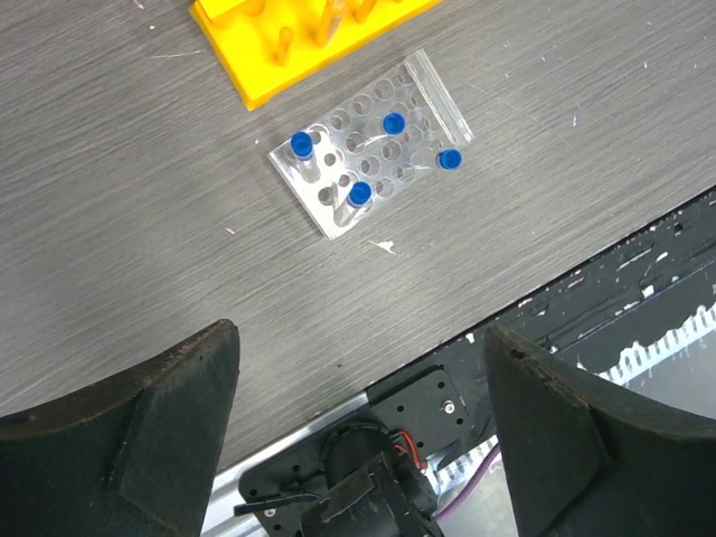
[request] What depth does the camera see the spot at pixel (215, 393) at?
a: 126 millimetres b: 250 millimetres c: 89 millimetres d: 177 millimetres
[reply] a: 126 millimetres
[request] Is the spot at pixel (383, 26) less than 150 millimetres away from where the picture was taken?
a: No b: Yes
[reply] a: No
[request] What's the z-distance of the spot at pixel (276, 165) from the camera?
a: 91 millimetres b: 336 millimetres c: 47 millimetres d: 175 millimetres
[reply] b: 336 millimetres
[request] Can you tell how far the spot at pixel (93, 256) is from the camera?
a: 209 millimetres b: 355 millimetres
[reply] b: 355 millimetres
